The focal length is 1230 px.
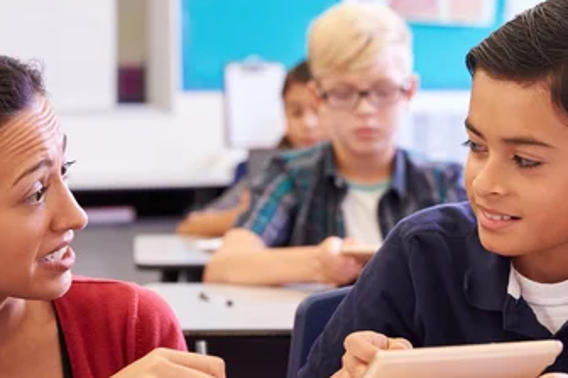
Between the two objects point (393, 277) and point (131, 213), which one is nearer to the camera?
point (393, 277)

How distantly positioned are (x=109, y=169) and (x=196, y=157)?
0.40 m

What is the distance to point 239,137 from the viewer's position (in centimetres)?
516

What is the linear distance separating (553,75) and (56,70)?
13.9 feet

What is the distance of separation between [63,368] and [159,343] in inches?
5.0

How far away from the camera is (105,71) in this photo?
18.1 feet

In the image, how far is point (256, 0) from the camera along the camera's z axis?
5.60m

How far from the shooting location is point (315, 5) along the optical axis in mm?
5681

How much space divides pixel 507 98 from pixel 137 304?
548 mm

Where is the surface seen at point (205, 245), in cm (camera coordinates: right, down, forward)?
(-22, 16, 349)

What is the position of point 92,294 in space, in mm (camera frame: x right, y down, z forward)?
(-249, 137, 1605)

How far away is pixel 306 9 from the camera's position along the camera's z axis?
567cm

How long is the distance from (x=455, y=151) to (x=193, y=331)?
3.62 m

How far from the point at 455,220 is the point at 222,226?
7.43 feet

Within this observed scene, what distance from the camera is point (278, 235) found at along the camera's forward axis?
117 inches

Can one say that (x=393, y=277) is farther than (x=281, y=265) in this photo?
No

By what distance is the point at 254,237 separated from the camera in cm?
294

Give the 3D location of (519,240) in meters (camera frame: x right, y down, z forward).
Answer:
(0.27, 0.06, 1.42)

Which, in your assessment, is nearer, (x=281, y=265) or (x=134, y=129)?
(x=281, y=265)

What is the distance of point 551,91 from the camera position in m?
1.41

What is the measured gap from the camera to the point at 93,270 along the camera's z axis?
4.81m

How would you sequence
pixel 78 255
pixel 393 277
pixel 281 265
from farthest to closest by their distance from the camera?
pixel 78 255 > pixel 281 265 > pixel 393 277

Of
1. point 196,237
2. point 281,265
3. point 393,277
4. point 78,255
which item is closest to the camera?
point 393,277
